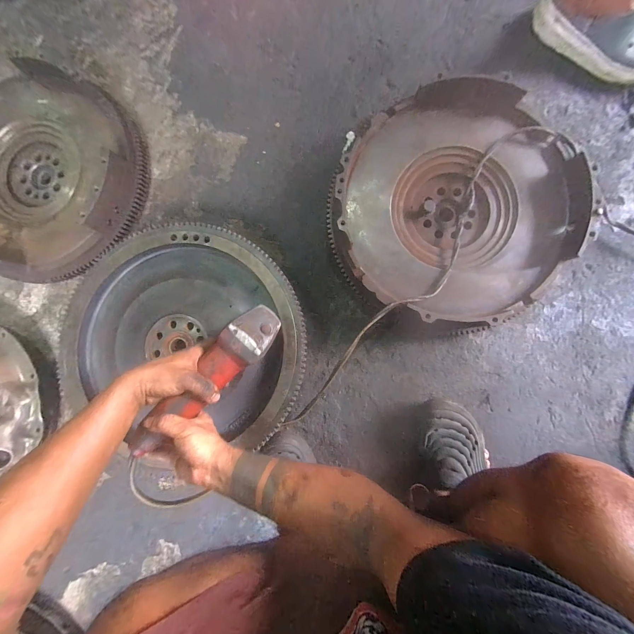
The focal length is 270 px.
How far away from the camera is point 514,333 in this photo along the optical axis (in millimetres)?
563

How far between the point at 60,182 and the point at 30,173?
8.4 cm

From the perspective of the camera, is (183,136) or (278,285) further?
(183,136)

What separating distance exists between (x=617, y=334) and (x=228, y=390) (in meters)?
0.791

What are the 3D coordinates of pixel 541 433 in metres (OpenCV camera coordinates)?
(0.460, 0.240, 0.549)

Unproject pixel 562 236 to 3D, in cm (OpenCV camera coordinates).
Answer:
(46.6, -15.3, 50.8)

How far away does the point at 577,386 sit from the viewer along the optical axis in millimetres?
546

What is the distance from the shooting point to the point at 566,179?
1.647 feet

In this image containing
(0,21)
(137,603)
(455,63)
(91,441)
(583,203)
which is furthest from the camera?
(0,21)

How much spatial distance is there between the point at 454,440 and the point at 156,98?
1.013 metres

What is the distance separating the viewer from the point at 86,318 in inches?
21.03

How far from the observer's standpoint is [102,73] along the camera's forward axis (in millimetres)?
655

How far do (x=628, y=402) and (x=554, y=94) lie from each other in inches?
25.97

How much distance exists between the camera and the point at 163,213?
633 millimetres

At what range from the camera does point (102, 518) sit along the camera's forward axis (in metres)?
0.593

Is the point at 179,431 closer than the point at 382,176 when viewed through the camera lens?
Yes

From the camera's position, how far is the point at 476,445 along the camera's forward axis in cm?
50.9

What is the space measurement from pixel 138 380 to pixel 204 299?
22.0cm

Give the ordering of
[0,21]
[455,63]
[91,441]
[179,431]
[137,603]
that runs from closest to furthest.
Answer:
[137,603], [91,441], [179,431], [455,63], [0,21]

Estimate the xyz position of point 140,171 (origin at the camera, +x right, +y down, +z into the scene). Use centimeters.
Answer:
(-39.9, -32.9, 60.4)

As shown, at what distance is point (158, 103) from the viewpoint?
646 millimetres

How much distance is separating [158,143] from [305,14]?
17.89 inches

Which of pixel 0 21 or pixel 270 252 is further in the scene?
pixel 0 21
